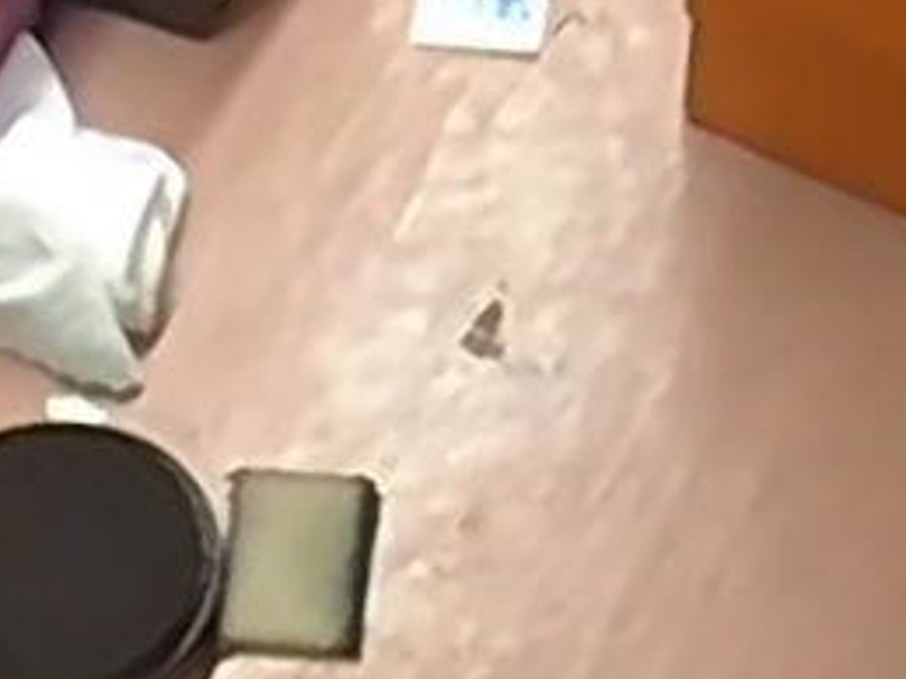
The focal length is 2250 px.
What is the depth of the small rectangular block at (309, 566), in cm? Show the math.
Endpoints: (300, 471), (300, 660)
Real size ~ 5.8 cm
Apparent size = 660 - 471 = 189 px
Depth = focal length * real size / apparent size = 2250 * 5.8 / 189 = 69.0 cm
